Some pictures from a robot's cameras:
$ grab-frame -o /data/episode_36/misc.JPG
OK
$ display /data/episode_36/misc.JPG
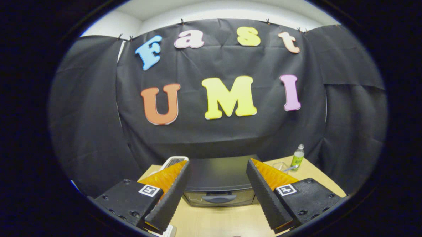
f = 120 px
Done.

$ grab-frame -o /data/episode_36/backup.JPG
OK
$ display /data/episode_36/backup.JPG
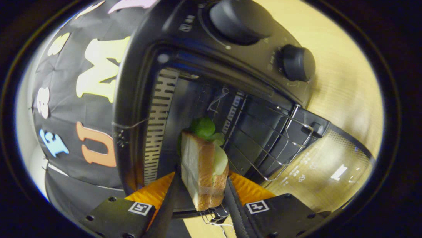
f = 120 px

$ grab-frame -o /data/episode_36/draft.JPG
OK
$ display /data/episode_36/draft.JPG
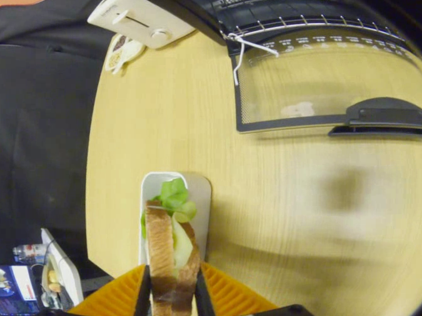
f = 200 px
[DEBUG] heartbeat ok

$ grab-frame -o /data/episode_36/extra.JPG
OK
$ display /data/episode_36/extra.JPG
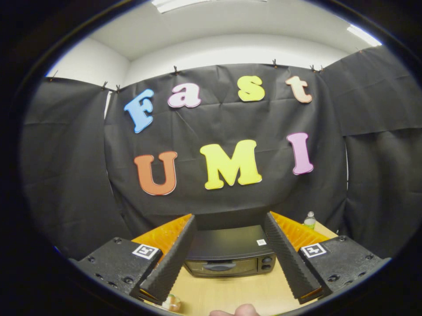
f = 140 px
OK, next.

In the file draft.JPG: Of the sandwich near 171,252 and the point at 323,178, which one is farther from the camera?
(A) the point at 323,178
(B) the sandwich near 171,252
(A) the point at 323,178
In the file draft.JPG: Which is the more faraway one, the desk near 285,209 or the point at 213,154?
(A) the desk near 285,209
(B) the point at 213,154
(B) the point at 213,154
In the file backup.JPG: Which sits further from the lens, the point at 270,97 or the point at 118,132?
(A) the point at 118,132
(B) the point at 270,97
(B) the point at 270,97
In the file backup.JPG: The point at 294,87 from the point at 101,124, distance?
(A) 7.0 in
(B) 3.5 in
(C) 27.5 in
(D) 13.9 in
(C) 27.5 in
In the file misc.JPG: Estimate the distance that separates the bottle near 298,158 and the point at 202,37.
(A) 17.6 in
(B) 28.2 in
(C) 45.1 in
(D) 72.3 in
(C) 45.1 in
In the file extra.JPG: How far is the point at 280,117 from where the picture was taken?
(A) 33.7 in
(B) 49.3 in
(A) 33.7 in
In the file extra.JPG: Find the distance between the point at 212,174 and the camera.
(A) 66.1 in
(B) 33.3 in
(B) 33.3 in
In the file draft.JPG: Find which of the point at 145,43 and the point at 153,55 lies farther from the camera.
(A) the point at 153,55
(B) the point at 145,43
(A) the point at 153,55
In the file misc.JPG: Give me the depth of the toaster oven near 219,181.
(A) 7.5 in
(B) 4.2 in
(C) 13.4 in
(C) 13.4 in
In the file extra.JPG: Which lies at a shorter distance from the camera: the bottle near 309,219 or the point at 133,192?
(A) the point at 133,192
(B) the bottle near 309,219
(B) the bottle near 309,219
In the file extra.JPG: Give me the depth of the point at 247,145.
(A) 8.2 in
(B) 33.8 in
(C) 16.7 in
(B) 33.8 in
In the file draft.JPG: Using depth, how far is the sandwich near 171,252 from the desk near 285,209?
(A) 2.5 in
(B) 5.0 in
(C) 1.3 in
(B) 5.0 in
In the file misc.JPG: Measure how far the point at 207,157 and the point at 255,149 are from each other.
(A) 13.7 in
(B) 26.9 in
(A) 13.7 in
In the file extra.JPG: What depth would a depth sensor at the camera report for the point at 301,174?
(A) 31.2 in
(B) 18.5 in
(A) 31.2 in
